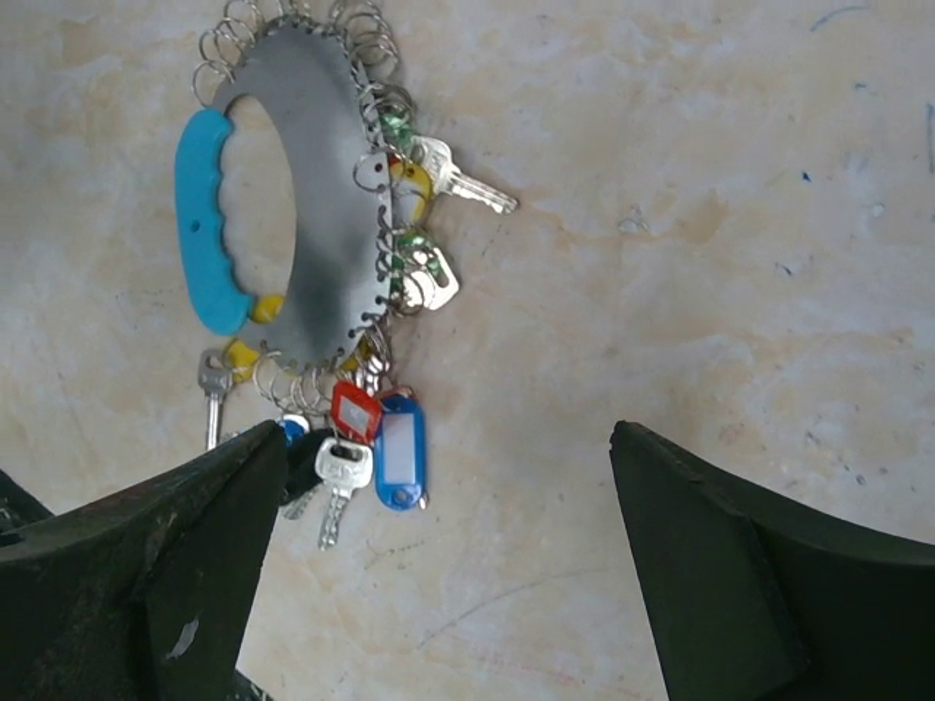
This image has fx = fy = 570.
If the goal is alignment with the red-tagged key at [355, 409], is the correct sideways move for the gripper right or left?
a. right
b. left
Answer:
b
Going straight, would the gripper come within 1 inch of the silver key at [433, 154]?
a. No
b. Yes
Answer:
b
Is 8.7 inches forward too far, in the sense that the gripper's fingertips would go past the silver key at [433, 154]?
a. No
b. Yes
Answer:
b
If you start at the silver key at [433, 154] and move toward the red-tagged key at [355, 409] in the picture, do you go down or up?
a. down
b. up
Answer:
a
